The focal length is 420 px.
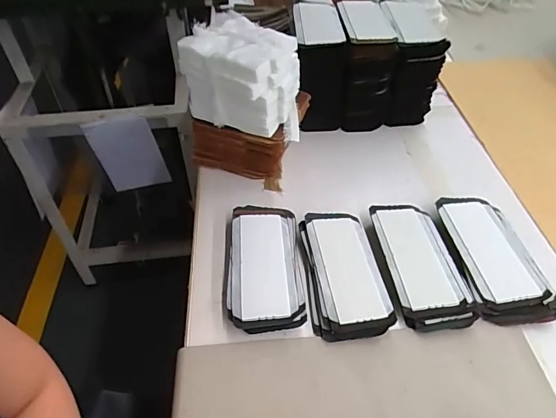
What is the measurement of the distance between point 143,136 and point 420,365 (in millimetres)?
718

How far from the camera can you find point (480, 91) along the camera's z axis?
2.799 feet

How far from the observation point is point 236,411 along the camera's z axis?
1.290 ft

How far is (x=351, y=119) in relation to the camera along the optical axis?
2.288 ft

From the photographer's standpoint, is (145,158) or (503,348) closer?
(503,348)

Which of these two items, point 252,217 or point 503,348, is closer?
point 503,348

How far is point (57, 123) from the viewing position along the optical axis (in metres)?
0.891

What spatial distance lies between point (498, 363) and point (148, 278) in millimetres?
1054

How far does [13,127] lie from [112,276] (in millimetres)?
549

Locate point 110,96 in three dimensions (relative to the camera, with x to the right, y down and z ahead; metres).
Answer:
(-0.427, -0.287, 1.059)

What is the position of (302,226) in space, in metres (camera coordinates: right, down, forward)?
(0.032, 0.023, 0.540)

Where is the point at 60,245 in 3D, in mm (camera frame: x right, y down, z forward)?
(-590, 100, 1117)

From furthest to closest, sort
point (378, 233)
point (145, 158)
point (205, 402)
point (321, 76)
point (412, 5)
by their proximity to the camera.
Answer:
point (145, 158) → point (412, 5) → point (321, 76) → point (378, 233) → point (205, 402)

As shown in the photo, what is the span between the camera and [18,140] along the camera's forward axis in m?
0.900

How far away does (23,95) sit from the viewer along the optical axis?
93.3 cm

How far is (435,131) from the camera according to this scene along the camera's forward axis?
678 millimetres

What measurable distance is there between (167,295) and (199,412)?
37.22 inches

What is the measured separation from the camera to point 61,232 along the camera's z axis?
1098 millimetres

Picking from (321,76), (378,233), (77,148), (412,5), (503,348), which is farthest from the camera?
(77,148)

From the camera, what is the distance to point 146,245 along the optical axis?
1223 mm

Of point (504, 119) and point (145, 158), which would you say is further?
point (145, 158)

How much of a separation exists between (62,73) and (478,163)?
1.015 metres

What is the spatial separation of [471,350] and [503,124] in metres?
0.548
